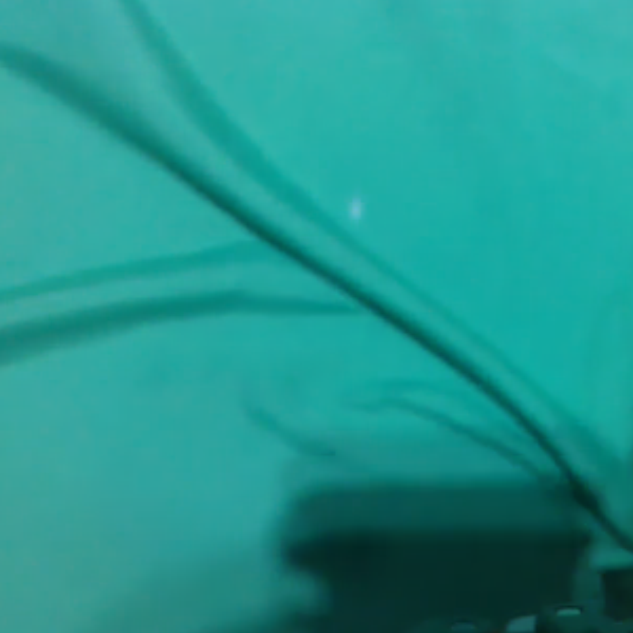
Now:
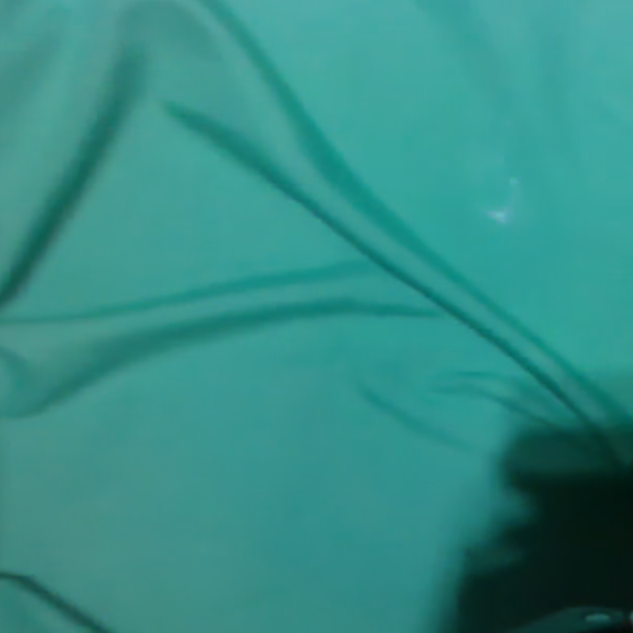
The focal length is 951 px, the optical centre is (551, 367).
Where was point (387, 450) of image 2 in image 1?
[291, 484]
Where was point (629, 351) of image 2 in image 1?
[587, 349]
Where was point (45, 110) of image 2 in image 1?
out of view
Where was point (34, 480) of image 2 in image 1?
out of view
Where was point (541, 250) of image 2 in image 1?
[479, 229]
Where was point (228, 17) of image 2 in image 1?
out of view
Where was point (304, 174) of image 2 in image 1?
[176, 132]
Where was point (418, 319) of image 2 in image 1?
[329, 317]
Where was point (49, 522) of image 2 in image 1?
out of view
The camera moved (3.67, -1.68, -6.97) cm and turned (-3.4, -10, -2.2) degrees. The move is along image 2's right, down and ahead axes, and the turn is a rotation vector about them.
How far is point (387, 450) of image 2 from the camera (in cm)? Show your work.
In image 1: (291, 484)
Lens distortion: small
Without the rotation = (291, 484) rotated by (3.4, 10, 2.2) degrees = (461, 418)
Disparity in x = 461 - 387 = 74 px
Pixels from centre = 461 - 551 = -90 px
Depth = (focal length · move right - pixels from centre · move ahead) / disparity = (951 · 3.67 - (-90) · (-6.97)) / 74 = (3490.17 - 627.3) / 74 = 2862.87 / 74 = 38.7 cm
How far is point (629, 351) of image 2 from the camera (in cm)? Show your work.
In image 1: (587, 349)
Lens distortion: small
Without the rotation = (587, 349) rotated by (3.4, 10, 2.2) degrees = (758, 296)
Disparity in x = 758 - 629 = 129 px
Pixels from centre = 758 - 551 = 207 px
Depth = (focal length · move right - pixels from centre · move ahead) / disparity = (951 · 3.67 - 207 · (-6.97)) / 129 = (3490.17 - (-1442.79)) / 129 = 4932.96 / 129 = 38.2 cm
